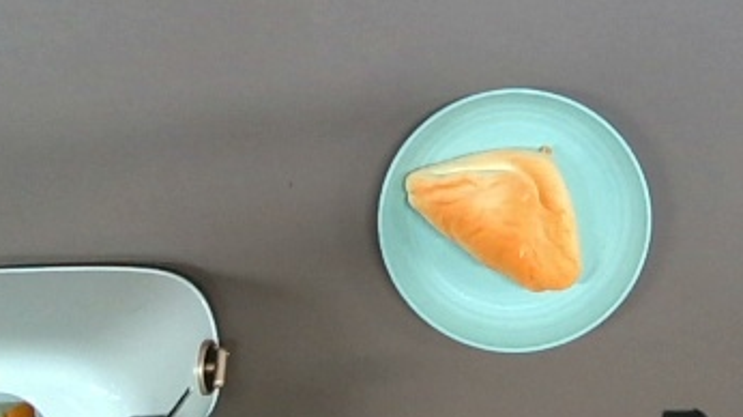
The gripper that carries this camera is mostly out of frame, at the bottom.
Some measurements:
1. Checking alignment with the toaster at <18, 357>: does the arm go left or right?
left
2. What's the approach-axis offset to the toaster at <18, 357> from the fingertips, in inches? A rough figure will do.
12
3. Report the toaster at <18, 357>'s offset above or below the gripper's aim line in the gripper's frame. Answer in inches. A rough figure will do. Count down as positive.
5
